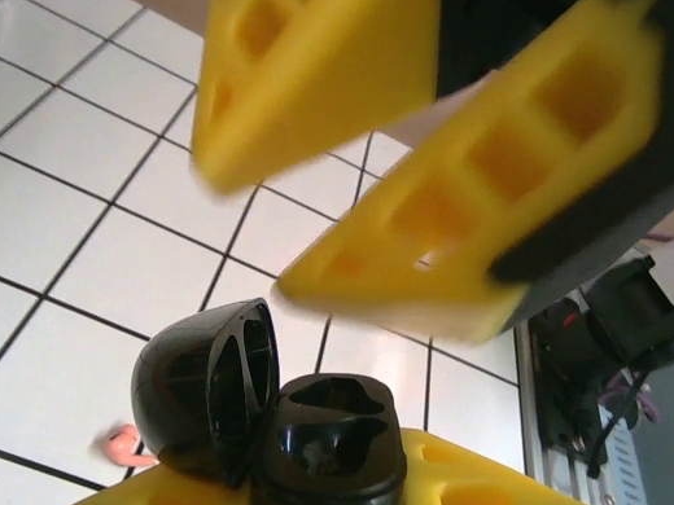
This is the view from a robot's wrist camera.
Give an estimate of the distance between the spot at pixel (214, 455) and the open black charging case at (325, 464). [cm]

1.7 cm

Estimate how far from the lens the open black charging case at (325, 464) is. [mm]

Around 71 mm.

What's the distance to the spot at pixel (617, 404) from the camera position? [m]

The camera is 0.524 m from the spot at pixel (617, 404).

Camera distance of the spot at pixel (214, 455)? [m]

The depth is 0.062 m.

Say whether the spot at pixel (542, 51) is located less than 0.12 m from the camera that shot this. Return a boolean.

True

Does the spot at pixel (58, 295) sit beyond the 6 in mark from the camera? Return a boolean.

True

